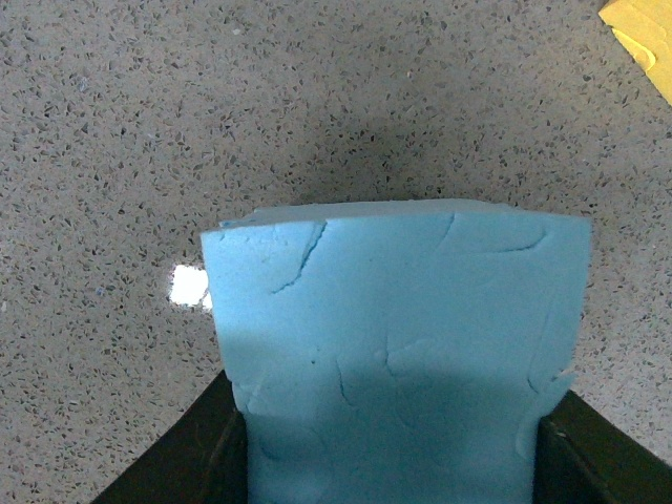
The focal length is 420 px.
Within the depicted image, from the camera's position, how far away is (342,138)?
0.18 metres

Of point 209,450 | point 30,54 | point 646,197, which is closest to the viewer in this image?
point 209,450

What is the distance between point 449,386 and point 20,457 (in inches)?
8.53

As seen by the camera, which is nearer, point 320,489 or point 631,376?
point 320,489

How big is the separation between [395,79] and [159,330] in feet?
0.50

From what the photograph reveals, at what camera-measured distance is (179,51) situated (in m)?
0.17

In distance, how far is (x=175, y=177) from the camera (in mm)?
180

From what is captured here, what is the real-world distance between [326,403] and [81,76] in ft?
0.58

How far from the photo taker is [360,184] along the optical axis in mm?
183

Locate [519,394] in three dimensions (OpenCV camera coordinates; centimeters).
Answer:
(3.2, 2.3, 7.2)

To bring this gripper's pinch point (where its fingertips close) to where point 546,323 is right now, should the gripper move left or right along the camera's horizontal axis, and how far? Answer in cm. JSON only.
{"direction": "right", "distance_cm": 2.4}

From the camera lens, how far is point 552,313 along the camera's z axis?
0.222 feet

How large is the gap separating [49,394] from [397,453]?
0.610ft

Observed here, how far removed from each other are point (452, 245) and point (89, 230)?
170 millimetres

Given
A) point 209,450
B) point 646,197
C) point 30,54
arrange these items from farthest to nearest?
point 646,197
point 30,54
point 209,450

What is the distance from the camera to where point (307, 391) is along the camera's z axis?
6.9 cm

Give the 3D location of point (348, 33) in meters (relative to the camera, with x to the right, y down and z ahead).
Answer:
(0.005, -0.095, 0.176)

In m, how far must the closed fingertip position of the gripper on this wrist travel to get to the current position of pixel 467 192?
0.11

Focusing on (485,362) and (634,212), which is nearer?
(485,362)

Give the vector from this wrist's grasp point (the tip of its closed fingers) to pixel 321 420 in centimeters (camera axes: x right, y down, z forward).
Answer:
(-1.3, 0.8, -3.2)

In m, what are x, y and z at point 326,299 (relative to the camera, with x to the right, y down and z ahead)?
(-0.001, 0.007, 0.067)

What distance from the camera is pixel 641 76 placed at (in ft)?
0.60

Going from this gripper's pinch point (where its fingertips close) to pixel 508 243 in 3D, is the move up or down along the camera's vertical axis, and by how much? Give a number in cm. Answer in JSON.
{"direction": "up", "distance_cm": 2.1}

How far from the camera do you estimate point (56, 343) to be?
0.609ft

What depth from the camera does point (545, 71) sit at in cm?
18.1

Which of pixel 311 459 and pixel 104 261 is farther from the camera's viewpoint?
pixel 104 261
